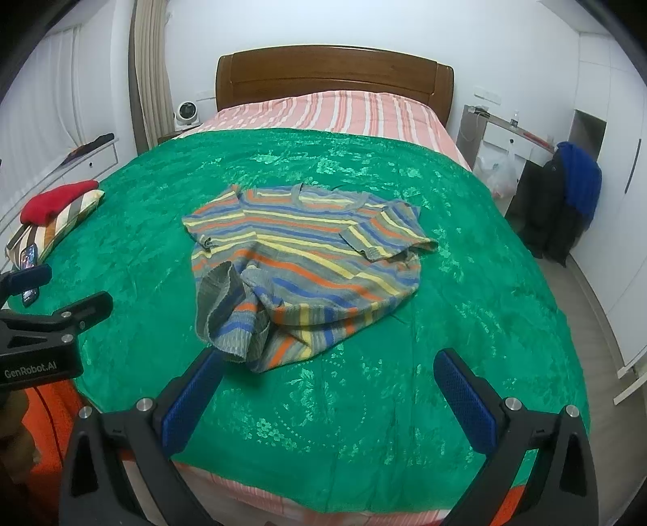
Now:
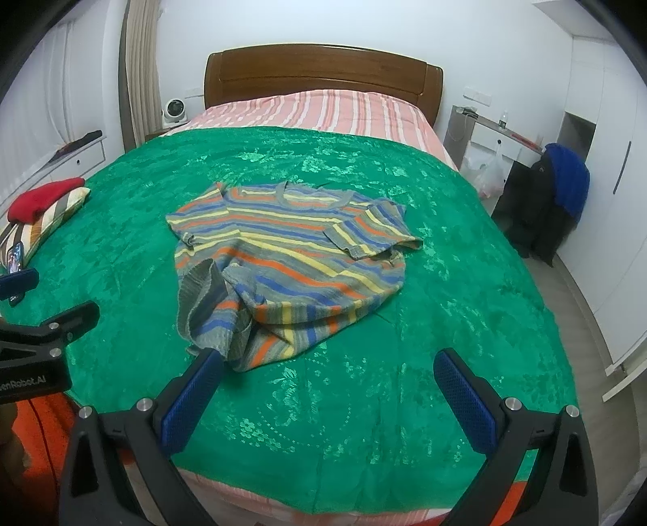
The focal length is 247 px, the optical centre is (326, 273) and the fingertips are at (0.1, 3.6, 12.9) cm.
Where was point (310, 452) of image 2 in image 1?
[324, 452]
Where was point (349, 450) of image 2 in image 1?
[363, 451]
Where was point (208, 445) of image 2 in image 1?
[222, 444]
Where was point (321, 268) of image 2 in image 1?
[338, 270]
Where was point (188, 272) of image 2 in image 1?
[206, 275]
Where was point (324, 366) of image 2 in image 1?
[341, 367]
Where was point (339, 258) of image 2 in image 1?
[356, 260]
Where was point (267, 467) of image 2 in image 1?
[280, 467]
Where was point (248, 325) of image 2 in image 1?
[266, 326]
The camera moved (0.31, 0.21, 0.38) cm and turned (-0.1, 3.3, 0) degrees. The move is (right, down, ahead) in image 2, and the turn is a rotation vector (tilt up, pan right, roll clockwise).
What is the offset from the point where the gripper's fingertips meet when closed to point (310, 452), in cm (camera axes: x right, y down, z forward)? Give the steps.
Same point in image 1: (324, 452)
Lens distortion: too large to triangulate
Depth ≈ 18.5 cm
Right of the camera ≈ -1.5 cm
Down from the camera ≈ 16.6 cm
From the fingertips = (right, down, depth) - fingertips = (-1.5, 16.6, 18.5) - (0.1, 3.6, 12.9) = (-1.6, 13.0, 5.6) cm
Between the fingers? no
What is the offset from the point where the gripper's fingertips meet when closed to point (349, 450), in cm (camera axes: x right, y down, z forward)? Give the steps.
Same point in image 1: (363, 451)
Lens distortion: too large to triangulate
Depth ≈ 18.8 cm
Right of the camera ≈ 2.2 cm
Down from the camera ≈ 16.7 cm
From the fingertips = (right, down, depth) - fingertips = (2.2, 16.7, 18.8) - (0.1, 3.6, 12.9) = (2.1, 13.1, 5.9) cm
Between the fingers? no
